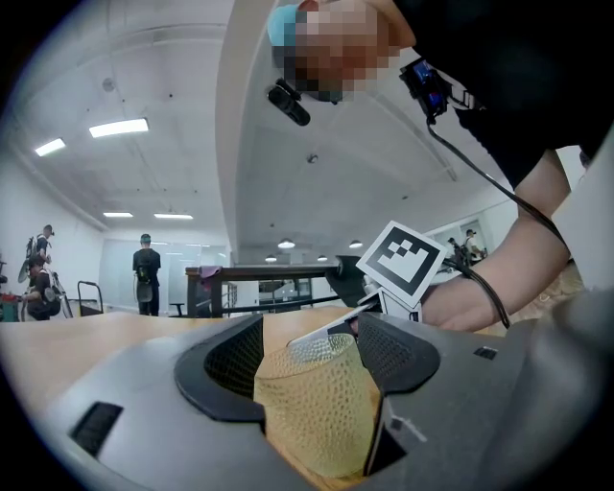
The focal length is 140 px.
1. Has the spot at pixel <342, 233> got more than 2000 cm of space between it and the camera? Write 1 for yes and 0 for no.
0
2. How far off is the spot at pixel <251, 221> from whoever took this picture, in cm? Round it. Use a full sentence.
The z-distance from the camera to the spot at pixel <251, 221> is 524 cm.
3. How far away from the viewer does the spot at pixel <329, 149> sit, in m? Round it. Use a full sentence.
The spot at pixel <329, 149> lies at roughly 2.83 m from the camera.
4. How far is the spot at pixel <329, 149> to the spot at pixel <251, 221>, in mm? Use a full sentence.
The 3D distance between the spot at pixel <329, 149> and the spot at pixel <251, 221> comes to 3762 mm.
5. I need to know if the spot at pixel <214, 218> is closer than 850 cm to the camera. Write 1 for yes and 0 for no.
1
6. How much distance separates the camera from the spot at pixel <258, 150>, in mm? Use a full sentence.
The camera is separated from the spot at pixel <258, 150> by 2643 mm.
